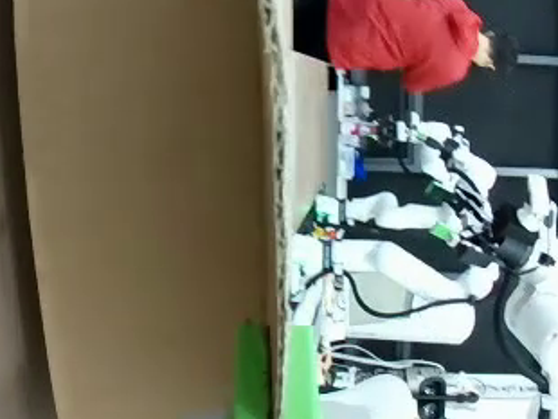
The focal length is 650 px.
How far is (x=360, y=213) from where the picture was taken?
122.93 inches

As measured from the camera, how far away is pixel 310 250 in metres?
2.383

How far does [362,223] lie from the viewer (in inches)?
120.65

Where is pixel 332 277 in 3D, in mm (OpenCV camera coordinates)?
(214, 275, 2607)

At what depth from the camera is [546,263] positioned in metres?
0.957

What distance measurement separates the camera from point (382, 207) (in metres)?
3.141

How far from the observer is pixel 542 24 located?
4522mm

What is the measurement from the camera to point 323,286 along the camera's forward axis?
2.677m

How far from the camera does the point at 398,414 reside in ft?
3.824

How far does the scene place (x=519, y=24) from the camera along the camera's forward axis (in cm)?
456.0

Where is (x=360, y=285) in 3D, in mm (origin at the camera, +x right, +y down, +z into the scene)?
(312, 287, 2459)

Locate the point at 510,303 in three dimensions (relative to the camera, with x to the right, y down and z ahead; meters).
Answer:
(0.362, 0.147, 0.974)
